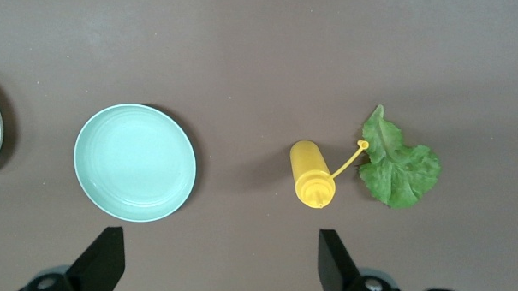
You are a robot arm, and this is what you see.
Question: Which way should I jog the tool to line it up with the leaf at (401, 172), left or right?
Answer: Right

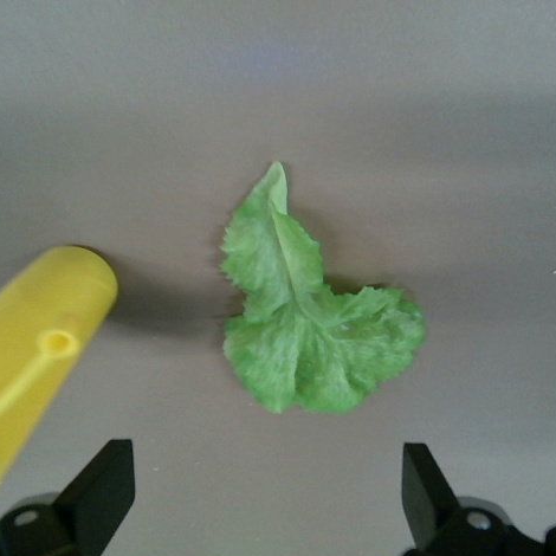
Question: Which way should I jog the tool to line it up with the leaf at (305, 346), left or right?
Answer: Right

